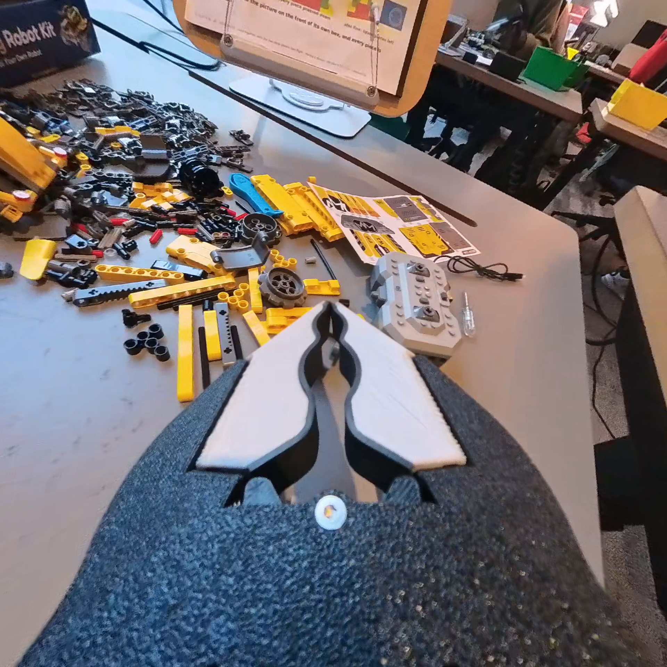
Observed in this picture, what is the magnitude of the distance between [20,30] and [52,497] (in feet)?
1.609

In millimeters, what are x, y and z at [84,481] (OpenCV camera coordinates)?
(-119, 71, 134)

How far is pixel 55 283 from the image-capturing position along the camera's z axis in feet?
0.622

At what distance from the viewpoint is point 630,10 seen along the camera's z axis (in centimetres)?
327.9

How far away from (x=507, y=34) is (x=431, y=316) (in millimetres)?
1817

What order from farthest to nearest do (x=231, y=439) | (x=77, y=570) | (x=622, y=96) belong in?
(x=622, y=96)
(x=77, y=570)
(x=231, y=439)

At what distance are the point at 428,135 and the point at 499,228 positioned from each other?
2.336 meters

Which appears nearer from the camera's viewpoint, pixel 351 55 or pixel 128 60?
pixel 351 55

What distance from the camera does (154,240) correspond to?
0.229 m

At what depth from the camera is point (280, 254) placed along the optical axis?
0.854 feet

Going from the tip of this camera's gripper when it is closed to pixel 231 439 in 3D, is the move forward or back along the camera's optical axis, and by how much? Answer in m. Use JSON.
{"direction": "back", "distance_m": 0.084}

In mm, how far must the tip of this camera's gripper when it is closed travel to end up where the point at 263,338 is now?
66

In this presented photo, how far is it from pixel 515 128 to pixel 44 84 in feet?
5.757

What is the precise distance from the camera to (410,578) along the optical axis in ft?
0.143

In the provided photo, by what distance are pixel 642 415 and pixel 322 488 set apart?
270 mm

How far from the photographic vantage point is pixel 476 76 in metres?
1.152

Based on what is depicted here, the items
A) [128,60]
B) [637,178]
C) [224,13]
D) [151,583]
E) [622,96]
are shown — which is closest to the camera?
[151,583]

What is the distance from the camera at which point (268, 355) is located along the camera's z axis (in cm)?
9.7

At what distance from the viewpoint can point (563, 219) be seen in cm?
226.4

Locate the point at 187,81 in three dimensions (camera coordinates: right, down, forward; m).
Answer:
(-0.230, -0.395, 0.439)

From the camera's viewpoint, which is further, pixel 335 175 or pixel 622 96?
pixel 622 96

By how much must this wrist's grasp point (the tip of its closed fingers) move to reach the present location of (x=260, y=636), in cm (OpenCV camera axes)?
(-1.0, 5.5, -11.4)

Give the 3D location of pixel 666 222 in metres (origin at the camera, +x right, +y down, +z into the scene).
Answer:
(0.387, -0.130, 0.326)

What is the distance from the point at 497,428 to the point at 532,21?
2170 mm

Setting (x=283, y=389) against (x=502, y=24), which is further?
(x=502, y=24)

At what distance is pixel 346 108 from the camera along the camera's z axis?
0.534 m

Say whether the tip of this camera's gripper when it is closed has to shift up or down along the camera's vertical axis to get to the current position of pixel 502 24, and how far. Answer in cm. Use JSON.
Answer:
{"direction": "up", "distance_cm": 135.6}
